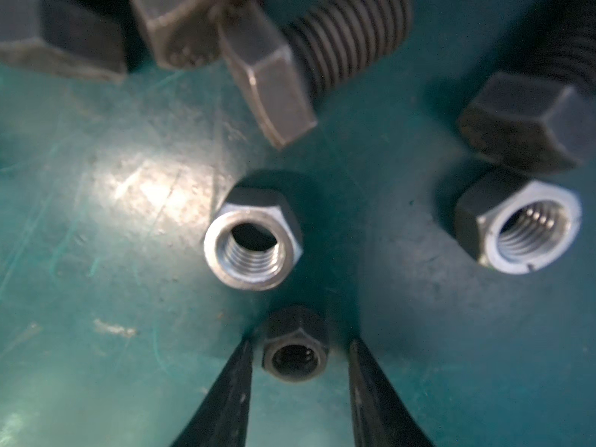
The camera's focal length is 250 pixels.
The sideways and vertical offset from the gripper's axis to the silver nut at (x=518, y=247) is 6.1 centimetres to the right and 5.1 centimetres up.
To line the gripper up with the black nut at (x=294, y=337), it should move 0.0 centimetres to the right and 2.6 centimetres up.
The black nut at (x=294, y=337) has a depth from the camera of 7.4 centimetres.
